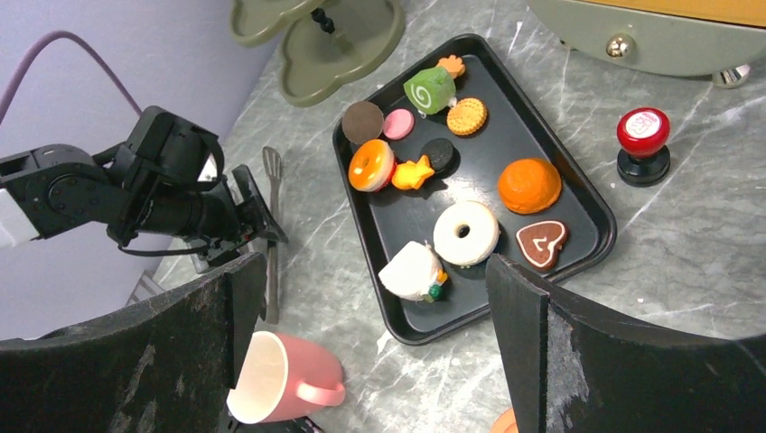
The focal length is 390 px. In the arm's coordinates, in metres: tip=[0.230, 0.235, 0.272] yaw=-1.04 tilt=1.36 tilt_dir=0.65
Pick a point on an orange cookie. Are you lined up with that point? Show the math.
Orange cookie: at (466, 116)
Where the gripper would land if lowered straight down: (530, 348)
Gap right in the picture ≈ -0.029 m
Gap up in the picture ≈ 0.264 m
Picture right, in the arm's axes = (cos(yaw), sin(yaw)) = (cos(-1.04), sin(-1.04)) = (0.506, -0.862)
Picture up, in the arm's axes = (-sin(yaw), cos(yaw)) = (0.862, 0.506)
Move = gap right × picture right + gap up × picture up = -0.029 × (0.506, -0.862) + 0.264 × (0.862, 0.506) = (0.213, 0.159) m
Goal = tip + move = (0.230, 0.235) + (0.213, 0.159) = (0.443, 0.394) m
Distance to move = √(0.213² + 0.159²) = 0.266 m
Lined up (within 0.02 m)? 0.266 ≥ 0.02, so no
